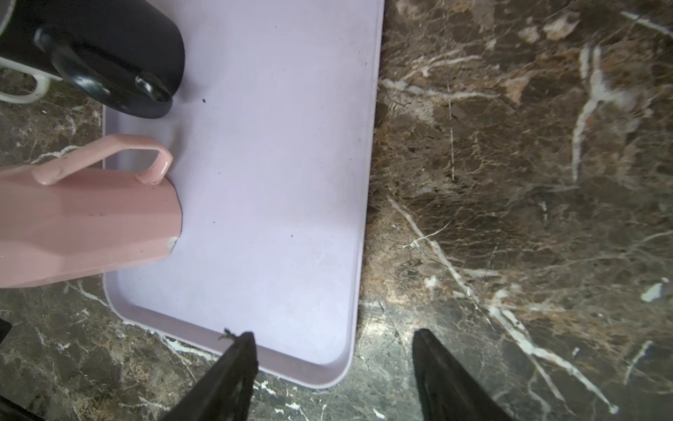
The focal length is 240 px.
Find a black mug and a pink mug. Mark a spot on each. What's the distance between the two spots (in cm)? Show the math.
Black mug: at (110, 46), depth ≈ 16.5 cm
Pink mug: at (87, 221), depth ≈ 16.0 cm
Offset in the image plane ≈ 11.6 cm
Depth offset = 16.5 - 16.0 = 0.5 cm
Distance = sqrt(offset in the image plane^2 + depth offset^2) = sqrt(11.6^2 + 0.5^2) = 11.6 cm
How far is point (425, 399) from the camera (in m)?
0.082
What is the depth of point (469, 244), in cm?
15.4
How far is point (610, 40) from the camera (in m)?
0.129
